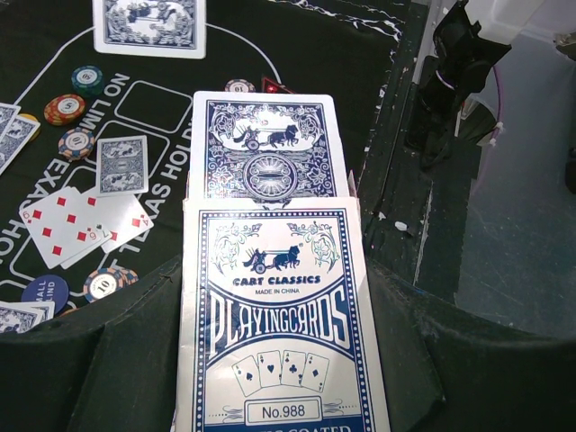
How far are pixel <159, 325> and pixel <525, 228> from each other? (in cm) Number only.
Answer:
54.3
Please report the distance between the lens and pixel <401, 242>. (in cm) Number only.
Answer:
46.1
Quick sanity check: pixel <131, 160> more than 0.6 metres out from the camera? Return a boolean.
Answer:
false
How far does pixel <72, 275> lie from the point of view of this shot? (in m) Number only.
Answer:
0.394
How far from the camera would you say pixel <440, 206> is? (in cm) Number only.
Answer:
48.7
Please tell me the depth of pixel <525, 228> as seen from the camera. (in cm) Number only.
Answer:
48.9
